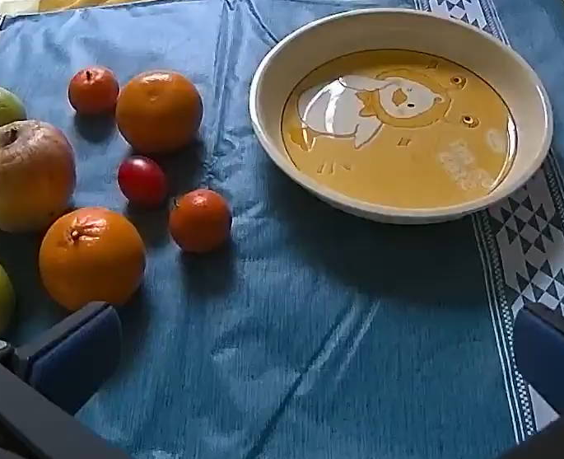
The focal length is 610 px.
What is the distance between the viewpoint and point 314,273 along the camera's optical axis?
1.144ft

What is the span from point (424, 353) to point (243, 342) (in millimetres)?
96

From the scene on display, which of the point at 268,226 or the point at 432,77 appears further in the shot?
the point at 432,77

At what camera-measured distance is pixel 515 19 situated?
477 millimetres

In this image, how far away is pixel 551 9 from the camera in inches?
19.05

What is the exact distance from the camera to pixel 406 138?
404 millimetres

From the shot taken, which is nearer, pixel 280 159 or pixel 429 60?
pixel 280 159

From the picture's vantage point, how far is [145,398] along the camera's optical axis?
0.308 m

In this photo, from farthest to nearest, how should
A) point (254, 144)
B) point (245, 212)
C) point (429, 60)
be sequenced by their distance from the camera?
1. point (429, 60)
2. point (254, 144)
3. point (245, 212)

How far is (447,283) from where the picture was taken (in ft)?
1.123

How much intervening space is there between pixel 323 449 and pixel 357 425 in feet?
0.069

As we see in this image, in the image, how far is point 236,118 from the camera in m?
0.426

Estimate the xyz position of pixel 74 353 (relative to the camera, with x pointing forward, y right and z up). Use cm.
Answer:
(11.2, -4.0, -2.4)

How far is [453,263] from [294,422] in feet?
0.432

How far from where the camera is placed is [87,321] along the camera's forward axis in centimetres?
11.9

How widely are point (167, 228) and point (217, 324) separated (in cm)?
7.5

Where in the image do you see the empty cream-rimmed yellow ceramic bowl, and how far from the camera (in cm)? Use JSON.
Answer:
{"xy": [538, 119], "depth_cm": 37.9}

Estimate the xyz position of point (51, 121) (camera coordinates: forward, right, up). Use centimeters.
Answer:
(43.9, -17.6, 7.9)
